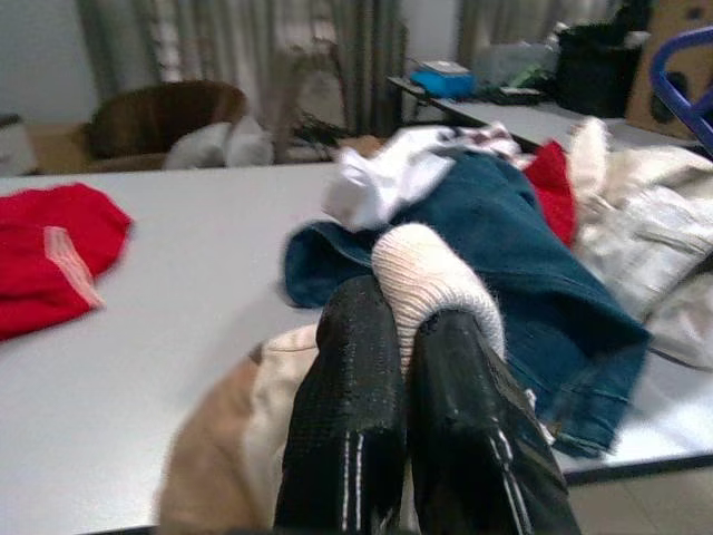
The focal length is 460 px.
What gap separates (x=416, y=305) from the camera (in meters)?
0.079

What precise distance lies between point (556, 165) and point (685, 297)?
18.0cm

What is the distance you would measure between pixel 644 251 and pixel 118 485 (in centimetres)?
38.4

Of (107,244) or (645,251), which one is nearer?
(645,251)

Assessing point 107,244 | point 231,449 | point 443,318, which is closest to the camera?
point 443,318

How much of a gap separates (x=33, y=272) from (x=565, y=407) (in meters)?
0.456

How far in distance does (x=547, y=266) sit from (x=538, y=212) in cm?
10.0

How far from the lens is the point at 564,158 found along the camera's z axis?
47.4 centimetres

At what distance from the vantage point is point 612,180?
0.446m

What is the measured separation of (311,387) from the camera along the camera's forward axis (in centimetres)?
6.7

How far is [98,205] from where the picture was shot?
566 mm

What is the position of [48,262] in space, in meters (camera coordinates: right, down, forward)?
(-0.296, -0.009, 0.430)

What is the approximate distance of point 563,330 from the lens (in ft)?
1.046

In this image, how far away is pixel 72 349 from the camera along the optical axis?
373 millimetres

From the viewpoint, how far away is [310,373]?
7.1cm

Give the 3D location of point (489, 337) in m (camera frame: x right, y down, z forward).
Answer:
(0.023, 0.012, 0.080)

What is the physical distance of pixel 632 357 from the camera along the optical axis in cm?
28.6

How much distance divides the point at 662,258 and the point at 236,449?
31.7 cm

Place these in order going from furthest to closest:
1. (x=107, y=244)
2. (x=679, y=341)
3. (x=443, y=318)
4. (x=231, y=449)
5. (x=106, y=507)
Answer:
(x=107, y=244) → (x=679, y=341) → (x=106, y=507) → (x=231, y=449) → (x=443, y=318)

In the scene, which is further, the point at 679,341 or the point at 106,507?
the point at 679,341

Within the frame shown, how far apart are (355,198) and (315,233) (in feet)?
0.198

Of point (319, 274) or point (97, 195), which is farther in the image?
point (97, 195)

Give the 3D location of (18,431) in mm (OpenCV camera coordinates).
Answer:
(-225, 106, 300)
